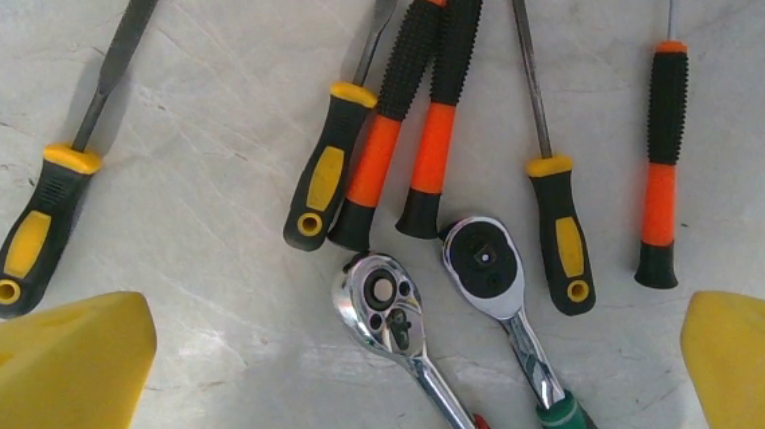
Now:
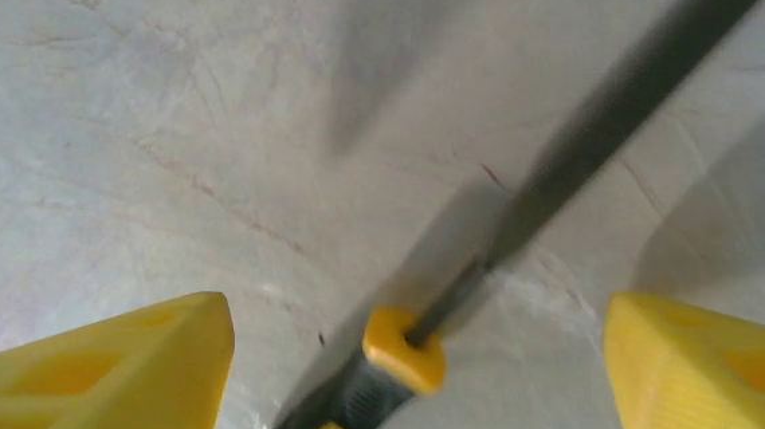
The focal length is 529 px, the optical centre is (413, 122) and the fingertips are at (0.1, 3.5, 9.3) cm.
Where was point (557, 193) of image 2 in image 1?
[127, 50]
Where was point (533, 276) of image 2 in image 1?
[138, 103]
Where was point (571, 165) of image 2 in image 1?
[128, 35]
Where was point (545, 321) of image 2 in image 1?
[154, 127]
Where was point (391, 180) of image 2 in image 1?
[48, 68]
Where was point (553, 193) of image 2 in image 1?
[125, 50]
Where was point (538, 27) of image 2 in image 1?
out of view
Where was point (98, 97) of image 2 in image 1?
out of view
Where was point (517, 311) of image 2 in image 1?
[137, 127]
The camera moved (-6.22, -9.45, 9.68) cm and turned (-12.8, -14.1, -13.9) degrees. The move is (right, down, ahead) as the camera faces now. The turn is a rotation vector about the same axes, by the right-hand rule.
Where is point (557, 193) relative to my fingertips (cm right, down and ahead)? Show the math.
Same point in image 1: (127, 50)
Lens distortion: small
Without the rotation = (127, 50) rotated by (12.8, 14.1, 13.9) degrees = (303, -114)
Disparity in y = -114 - 193 = -307 px
Pixels from centre = -114 - 122 = -236 px
Depth = (focal length * move down - pixels from centre * move ahead) / disparity = (529 * (-9.45) - (-236) * 9.68) / (-307) = (-4999.05 - (-2284.48)) / (-307) = -2714.57 / (-307) = 8.8 cm
Right of the camera = (x - centre x) * depth / focal length = (557 - 413) * 8.8 / 529 = 2.4 cm
Down from the camera = (y - centre y) * depth / focal length = (193 - 122) * 8.8 / 529 = 1.2 cm
Offset = (right, down, depth) - fingertips = (2.4, 1.2, 8.8) - (0.1, 3.5, 9.3) = (2.3, -2.3, -0.5) cm
Would closing now pinch that exact spot? no
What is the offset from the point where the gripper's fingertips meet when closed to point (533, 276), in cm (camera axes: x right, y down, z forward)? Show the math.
Same point in image 1: (138, 103)
Lens distortion: small
Without the rotation = (138, 103) rotated by (12.8, 14.1, 13.9) degrees = (304, -59)
Disparity in y = -59 - 276 = -335 px
Pixels from centre = -59 - 122 = -181 px
Depth = (focal length * move down - pixels from centre * move ahead) / disparity = (529 * (-9.45) - (-181) * 9.68) / (-335) = (-4999.05 - (-1752.08)) / (-335) = -3246.97 / (-335) = 9.7 cm
Right of the camera = (x - centre x) * depth / focal length = (533 - 413) * 9.7 / 529 = 2.2 cm
Down from the camera = (y - centre y) * depth / focal length = (276 - 122) * 9.7 / 529 = 2.8 cm
Offset = (right, down, depth) - fingertips = (2.2, 2.8, 9.7) - (0.1, 3.5, 9.3) = (2.1, -0.7, 0.4) cm
Would closing now pinch that exact spot? maybe
